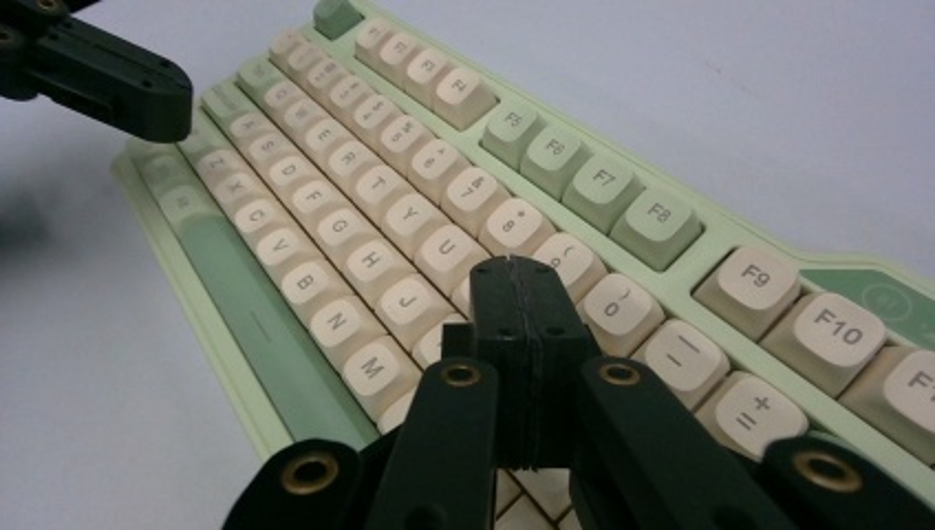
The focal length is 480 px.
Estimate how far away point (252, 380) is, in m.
0.139
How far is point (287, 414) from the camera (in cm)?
12.8
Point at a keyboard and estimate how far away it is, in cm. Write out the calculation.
Position in the image: (369, 171)
Opposite edges: (140, 216), (905, 272)
Size in the image = √((905 − 140)² + (272 − 216)²) = 767 px
Real size ≈ 24.8 cm
Depth = focal length × real size ÷ size in the image = 480 × 24.8 ÷ 767 = 15.5 cm
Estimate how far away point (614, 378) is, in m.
0.068
